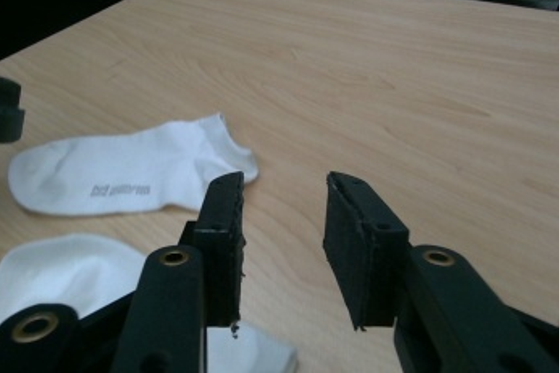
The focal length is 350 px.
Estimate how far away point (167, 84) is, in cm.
32.9
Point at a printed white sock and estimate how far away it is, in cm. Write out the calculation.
Position in the image: (86, 175)
Endpoints: (14, 194), (251, 153)
Apparent size = √((251 − 14)² + (194 − 153)²) = 241 px
True size ≈ 16.9 cm
Distance from the camera = focal length × true size / apparent size = 350 × 16.9 / 241 = 24.5 cm
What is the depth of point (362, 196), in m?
0.088
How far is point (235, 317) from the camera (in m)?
0.080
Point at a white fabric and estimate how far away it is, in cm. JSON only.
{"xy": [75, 270], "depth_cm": 19.8}
